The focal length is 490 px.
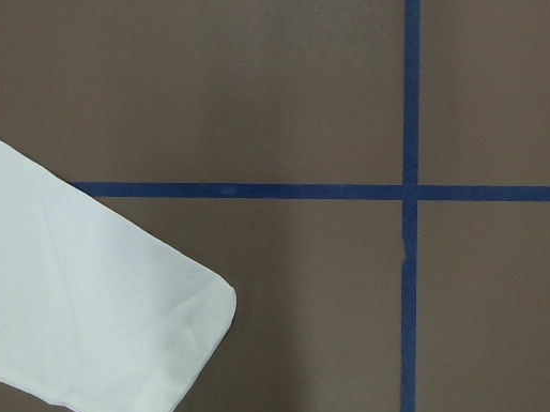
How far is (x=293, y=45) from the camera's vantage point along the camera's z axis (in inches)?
12.76

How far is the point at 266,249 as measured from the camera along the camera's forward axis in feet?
1.091

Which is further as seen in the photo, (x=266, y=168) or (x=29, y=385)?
(x=29, y=385)

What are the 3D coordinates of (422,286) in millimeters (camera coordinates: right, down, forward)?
(96, 53, 322)

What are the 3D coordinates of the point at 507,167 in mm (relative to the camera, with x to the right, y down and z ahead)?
(150, -25, 312)

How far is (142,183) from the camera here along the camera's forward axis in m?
0.341

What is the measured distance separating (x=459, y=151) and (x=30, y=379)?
1.075 feet

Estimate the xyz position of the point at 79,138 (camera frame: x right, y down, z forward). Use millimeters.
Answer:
(-134, -46, 344)

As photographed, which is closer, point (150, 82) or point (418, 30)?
point (418, 30)

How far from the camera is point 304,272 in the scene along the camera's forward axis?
0.330m

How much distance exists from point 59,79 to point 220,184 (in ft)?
0.438

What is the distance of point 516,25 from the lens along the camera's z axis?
0.307 m

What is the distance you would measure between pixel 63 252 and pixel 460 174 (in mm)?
272

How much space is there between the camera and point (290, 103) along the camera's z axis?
1.070ft

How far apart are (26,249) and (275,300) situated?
17.6 centimetres

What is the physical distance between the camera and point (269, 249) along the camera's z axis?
1.091 feet

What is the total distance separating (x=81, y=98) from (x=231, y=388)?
22.2cm

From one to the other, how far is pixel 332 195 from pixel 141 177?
13.0cm

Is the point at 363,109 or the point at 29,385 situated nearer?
the point at 363,109

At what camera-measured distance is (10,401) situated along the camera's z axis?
360 millimetres

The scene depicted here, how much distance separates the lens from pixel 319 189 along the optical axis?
326 millimetres
